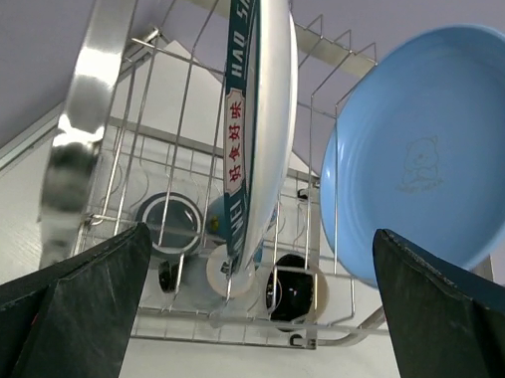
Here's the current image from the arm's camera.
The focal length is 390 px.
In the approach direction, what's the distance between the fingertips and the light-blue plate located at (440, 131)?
The light-blue plate located at (440, 131) lies ahead of the gripper tips, along the gripper axis, by 0.141 meters.
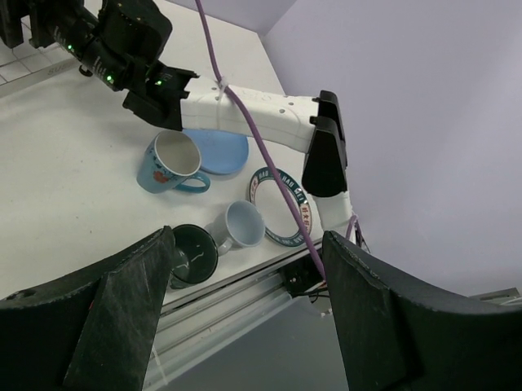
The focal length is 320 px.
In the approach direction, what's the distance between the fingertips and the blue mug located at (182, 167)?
The blue mug located at (182, 167) lies ahead of the gripper tips, along the gripper axis, by 0.294 meters.
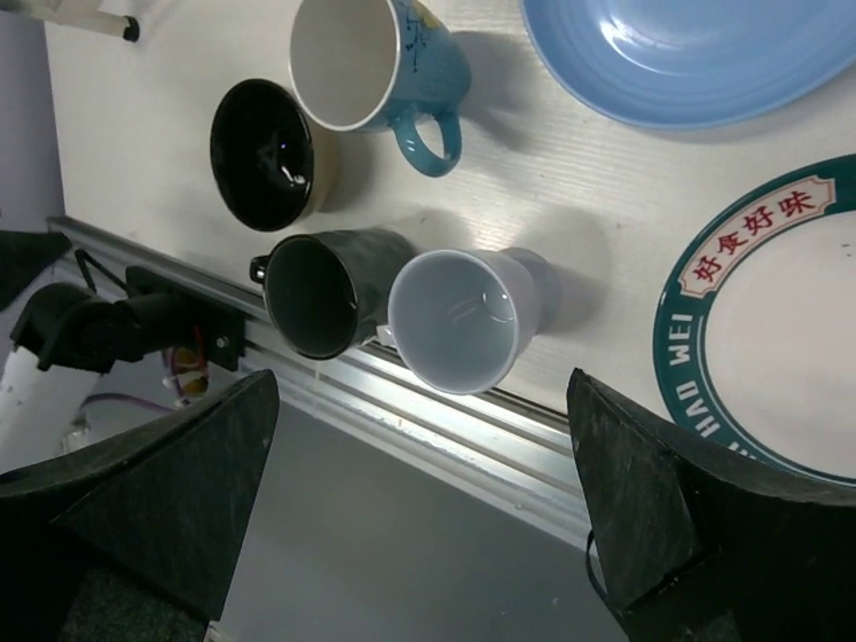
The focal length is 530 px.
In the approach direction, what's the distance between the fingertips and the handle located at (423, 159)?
The handle located at (423, 159) lies ahead of the gripper tips, along the gripper axis, by 0.179 meters.
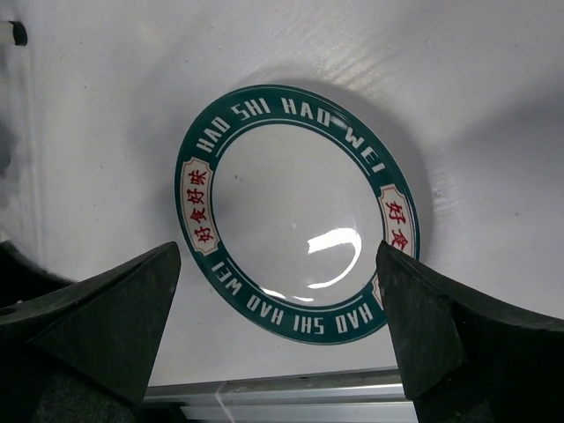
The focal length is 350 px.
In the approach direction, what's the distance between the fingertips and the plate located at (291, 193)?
The plate located at (291, 193) lies ahead of the gripper tips, along the gripper axis, by 0.095 meters.
